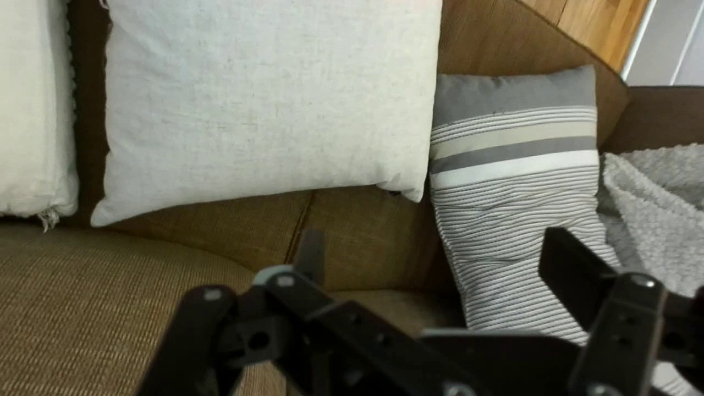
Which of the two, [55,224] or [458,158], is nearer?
[55,224]

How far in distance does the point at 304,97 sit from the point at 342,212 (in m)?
0.289

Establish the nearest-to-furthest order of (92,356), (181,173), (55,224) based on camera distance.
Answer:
(92,356), (181,173), (55,224)

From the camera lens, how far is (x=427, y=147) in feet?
1.812

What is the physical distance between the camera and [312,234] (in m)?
0.149

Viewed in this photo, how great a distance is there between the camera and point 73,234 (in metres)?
0.496

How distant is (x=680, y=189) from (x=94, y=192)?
869mm

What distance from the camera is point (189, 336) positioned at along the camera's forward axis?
0.092 m

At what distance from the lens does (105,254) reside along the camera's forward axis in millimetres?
477

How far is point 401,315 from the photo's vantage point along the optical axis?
66.5cm

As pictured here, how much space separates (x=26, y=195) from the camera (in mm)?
442

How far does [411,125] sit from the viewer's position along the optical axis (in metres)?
0.502

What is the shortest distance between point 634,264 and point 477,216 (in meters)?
0.250

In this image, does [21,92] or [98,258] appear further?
[98,258]

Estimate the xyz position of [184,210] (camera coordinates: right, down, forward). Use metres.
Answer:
(-0.250, 0.016, 0.596)

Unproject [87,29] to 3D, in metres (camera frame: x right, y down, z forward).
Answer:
(-0.310, -0.197, 0.470)

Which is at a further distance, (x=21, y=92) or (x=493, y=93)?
(x=493, y=93)

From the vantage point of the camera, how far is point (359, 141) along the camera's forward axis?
0.473 metres

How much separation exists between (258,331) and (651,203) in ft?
2.395

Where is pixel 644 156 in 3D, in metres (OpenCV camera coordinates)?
(0.511, -0.075, 0.711)

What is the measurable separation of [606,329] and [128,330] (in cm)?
43.3

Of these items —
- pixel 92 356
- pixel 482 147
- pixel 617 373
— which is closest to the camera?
pixel 617 373

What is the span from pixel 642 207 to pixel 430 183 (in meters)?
0.337
